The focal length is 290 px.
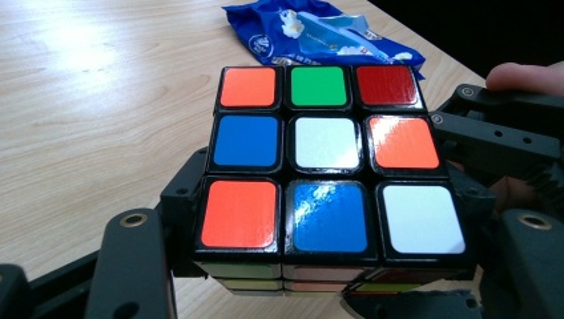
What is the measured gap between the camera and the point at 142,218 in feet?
0.239

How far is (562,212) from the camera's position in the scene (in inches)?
4.38

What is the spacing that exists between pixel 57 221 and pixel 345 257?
0.177m

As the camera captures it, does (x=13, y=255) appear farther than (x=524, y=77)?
Yes

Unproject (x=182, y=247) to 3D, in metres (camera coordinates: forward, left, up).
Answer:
(0.078, 0.027, -0.024)

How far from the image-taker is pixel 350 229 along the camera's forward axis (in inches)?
2.55

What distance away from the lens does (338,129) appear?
0.078 meters

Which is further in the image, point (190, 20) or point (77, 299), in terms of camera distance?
point (190, 20)

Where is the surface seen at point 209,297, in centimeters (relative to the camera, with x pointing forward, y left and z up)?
(16.3, 4.1, -7.8)

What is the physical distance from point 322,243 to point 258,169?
0.079 feet

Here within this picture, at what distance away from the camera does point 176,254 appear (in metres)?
0.078

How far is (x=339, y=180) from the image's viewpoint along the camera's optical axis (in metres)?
0.072

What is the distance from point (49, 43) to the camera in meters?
0.250

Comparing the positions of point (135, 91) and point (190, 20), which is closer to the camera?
point (135, 91)

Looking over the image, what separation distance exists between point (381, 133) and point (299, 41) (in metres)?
0.258

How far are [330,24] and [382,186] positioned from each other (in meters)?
0.282

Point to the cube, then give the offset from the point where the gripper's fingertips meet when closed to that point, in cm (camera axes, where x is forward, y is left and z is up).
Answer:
(325, 166), offset (-3.9, -0.1, 0.0)

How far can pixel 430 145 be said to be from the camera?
0.246 ft
